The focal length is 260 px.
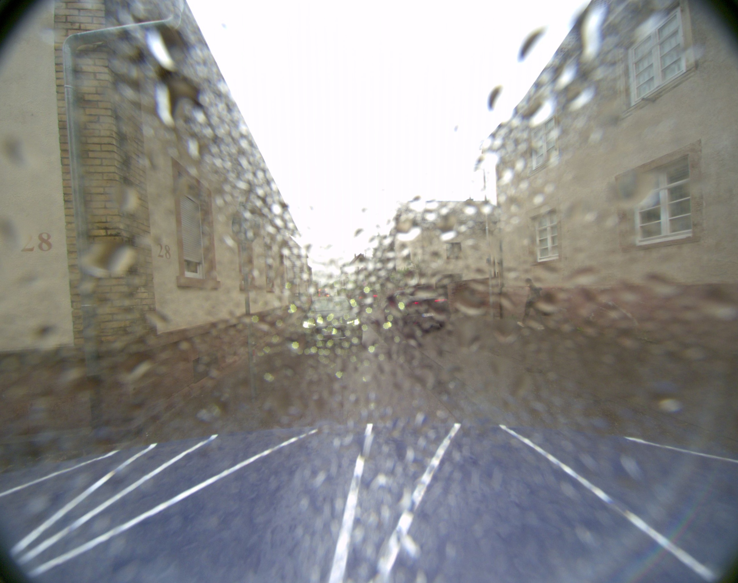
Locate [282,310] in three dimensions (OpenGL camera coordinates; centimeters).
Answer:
(-403, -74, -1180)

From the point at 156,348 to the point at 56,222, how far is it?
5.71 feet

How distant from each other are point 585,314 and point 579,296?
49 centimetres

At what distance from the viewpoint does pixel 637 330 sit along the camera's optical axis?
552 cm

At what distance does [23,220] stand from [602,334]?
1014cm

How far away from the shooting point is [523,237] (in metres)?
8.91

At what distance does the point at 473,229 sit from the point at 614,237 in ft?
52.9

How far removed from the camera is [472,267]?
69.9 ft

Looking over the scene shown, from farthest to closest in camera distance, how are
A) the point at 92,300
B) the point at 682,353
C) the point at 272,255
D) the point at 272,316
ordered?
the point at 272,255, the point at 272,316, the point at 682,353, the point at 92,300

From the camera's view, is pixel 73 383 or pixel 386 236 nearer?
pixel 73 383

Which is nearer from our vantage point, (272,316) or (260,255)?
(260,255)

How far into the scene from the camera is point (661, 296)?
5075 millimetres

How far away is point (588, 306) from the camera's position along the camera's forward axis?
21.6 feet

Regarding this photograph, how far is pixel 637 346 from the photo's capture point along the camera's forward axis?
5.61 metres

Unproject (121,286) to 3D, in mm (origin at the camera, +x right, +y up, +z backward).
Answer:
(-2901, 90, -3023)

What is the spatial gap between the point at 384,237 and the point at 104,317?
92.0 feet

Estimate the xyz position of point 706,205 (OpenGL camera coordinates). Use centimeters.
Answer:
(573, 152, -442)

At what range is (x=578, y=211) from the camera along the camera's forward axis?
22.2ft

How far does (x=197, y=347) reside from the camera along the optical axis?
4.57 metres

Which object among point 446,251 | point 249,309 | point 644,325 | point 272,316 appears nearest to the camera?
point 644,325

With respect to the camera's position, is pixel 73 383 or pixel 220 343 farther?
pixel 220 343

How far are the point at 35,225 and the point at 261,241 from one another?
675 cm

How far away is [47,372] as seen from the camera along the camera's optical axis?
2.72 meters
